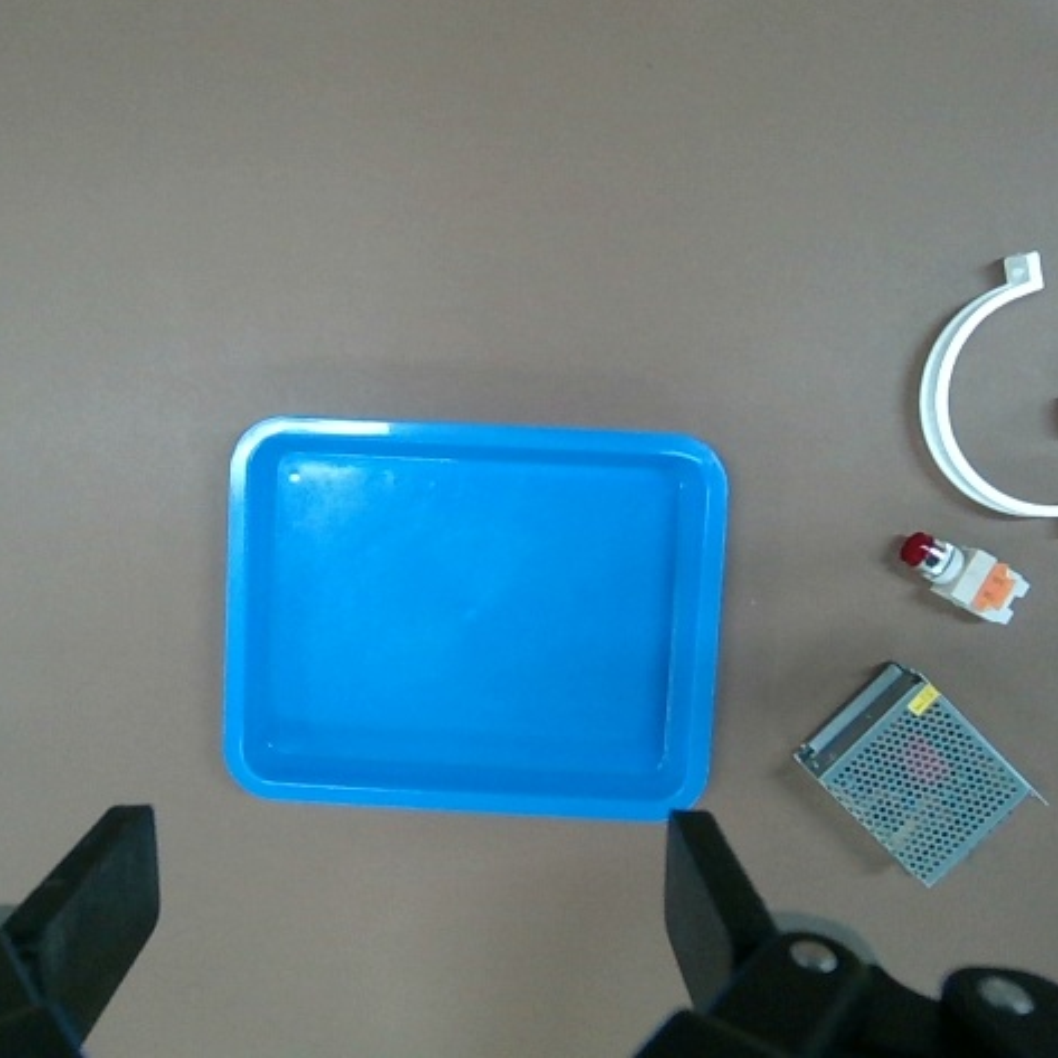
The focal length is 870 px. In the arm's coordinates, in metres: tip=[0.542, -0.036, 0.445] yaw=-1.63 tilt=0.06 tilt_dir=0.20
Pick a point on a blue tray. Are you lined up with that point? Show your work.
Blue tray: pixel (470, 620)
Going straight down, the gripper lands at: (463, 601)
Gap right in the image ≈ 0.005 m
Gap up in the image ≈ -0.014 m
Image right, in the arm's axes = (cos(yaw), sin(yaw)) = (cos(-1.63), sin(-1.63)) = (-0.059, -0.998)
Image up, in the arm's axes = (-sin(yaw), cos(yaw)) = (0.998, -0.059)
Move = gap right × image right + gap up × image up = 0.005 × (-0.059, -0.998) + (-0.014) × (0.998, -0.059) = (-0.014, -0.004) m
Target = tip + move = (0.542, -0.036) + (-0.014, -0.004) = (0.528, -0.040) m
Length of the move = √((-0.014)² + (-0.004)²) = 0.015 m
Lined up (within 0.02 m)? 0.015 < 0.02, so yes
